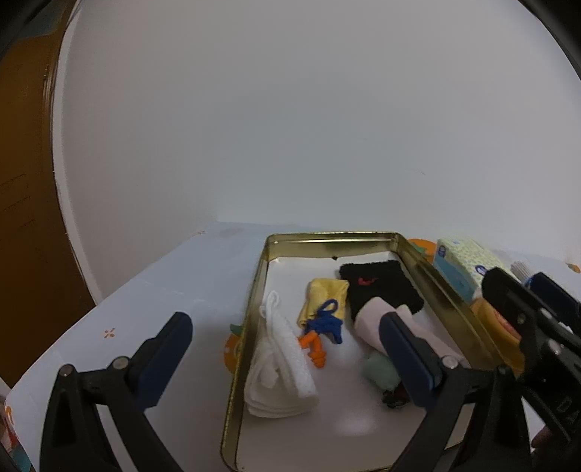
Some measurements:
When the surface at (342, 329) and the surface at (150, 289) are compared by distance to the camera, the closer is the surface at (342, 329).
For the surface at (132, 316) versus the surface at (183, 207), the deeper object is the surface at (183, 207).
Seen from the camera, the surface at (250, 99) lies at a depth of 39 cm.
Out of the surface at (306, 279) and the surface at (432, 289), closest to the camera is the surface at (432, 289).
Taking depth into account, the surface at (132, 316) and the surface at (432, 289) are 36 cm apart.
